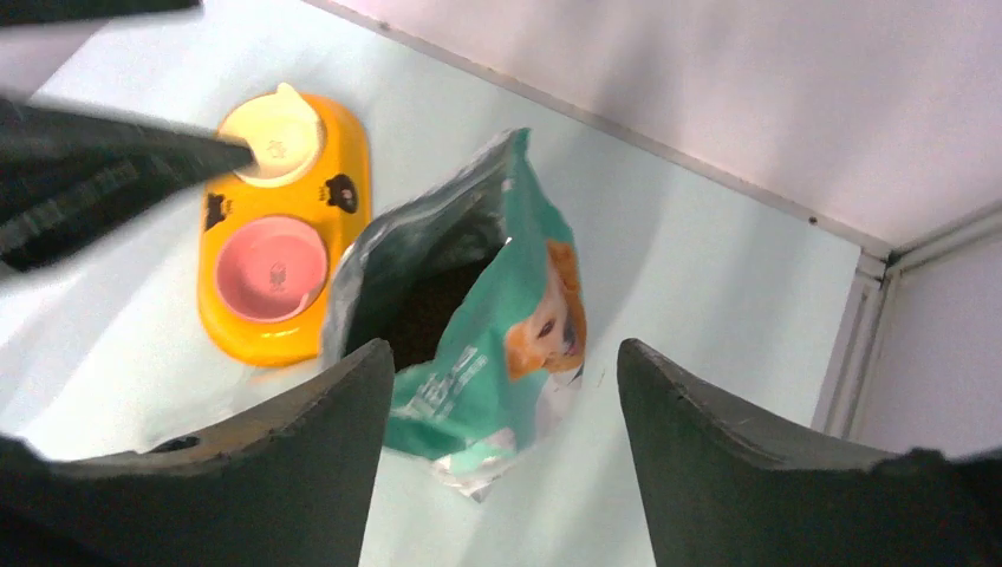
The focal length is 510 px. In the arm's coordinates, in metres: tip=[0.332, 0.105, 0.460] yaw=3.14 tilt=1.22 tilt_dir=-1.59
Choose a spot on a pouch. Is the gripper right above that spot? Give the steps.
Pouch: at (502, 353)
Spot straight below the gripper: (496, 402)
Offset right in the picture ≈ 0.003 m
Offset up in the picture ≈ 0.026 m
Picture right, in the arm's axes = (cos(yaw), sin(yaw)) = (cos(3.14), sin(3.14)) = (-1.000, 0.002)
Picture up, in the arm's axes = (-sin(yaw), cos(yaw)) = (-0.002, -1.000)
Move = offset right × picture right + offset up × picture up = 0.003 × (-1.000, 0.002) + 0.026 × (-0.002, -1.000) = (-0.003, -0.026) m
Goal = tip + move = (0.332, 0.105) + (-0.003, -0.026) = (0.329, 0.079) m
Length of the move = √((-0.003)² + (-0.026)²) = 0.026 m
Lined up (within 0.02 m)? 0.026 ≥ 0.02, so no
